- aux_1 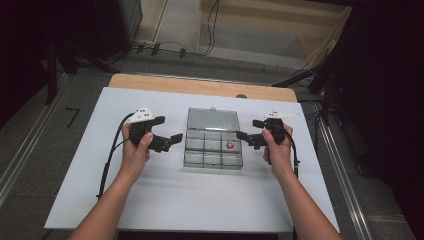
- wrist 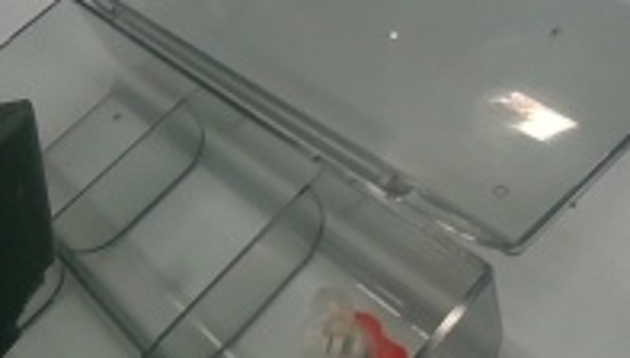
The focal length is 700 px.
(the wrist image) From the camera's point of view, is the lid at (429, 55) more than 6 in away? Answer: yes
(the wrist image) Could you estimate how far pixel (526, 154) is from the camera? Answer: 8.0 in
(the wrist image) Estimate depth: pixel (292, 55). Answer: 10.1 in
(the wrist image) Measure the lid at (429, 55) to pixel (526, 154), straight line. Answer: 2.1 in
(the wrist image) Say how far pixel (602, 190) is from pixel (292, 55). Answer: 4.7 in
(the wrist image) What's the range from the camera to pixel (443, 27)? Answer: 9.6 in
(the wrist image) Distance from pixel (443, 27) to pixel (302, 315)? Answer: 4.5 in
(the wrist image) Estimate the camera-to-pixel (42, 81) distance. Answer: 9.8 in
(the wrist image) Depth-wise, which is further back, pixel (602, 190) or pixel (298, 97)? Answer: pixel (298, 97)
